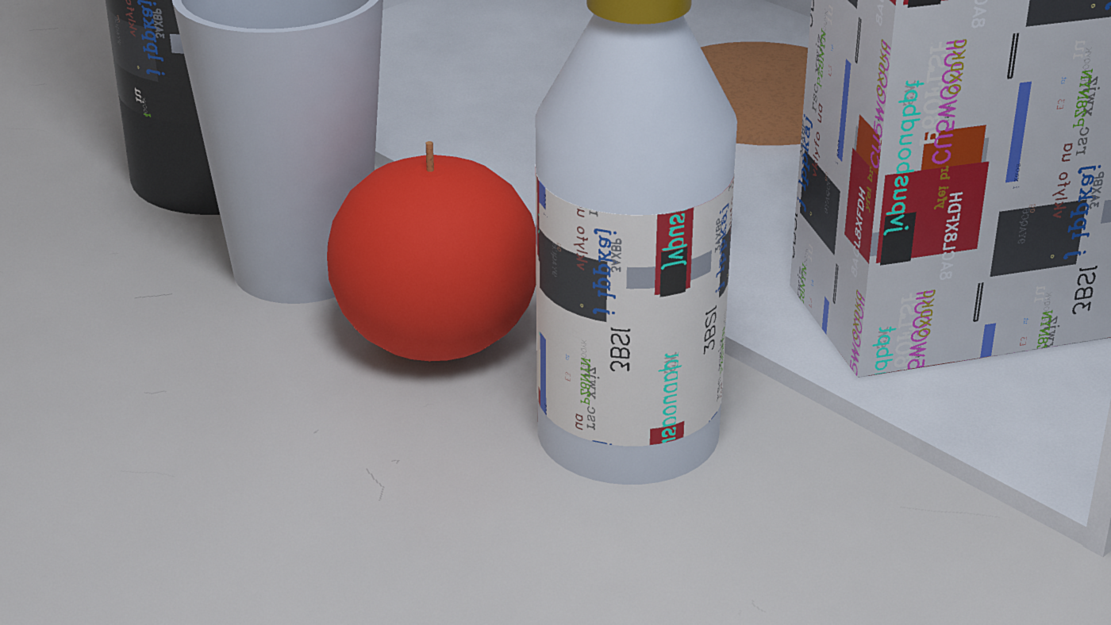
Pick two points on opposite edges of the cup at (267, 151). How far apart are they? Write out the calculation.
Physical span ≈ 5.9 cm
Endpoints: (206, 151), (374, 151)
Span in the image = 374 - 206 = 168 px
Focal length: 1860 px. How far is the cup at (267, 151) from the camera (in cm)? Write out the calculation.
Distance from the camera = focal length × physical span / span in the image = 1860 × 5.9 / 168 = 65.3 cm
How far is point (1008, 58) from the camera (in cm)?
57.2
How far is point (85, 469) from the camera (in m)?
0.591
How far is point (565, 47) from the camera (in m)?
0.854
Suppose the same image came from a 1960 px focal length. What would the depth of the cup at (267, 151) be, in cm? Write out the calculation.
Distance from the camera = focal length × physical span / span in the image = 1960 × 5.9 / 168 = 68.8 cm
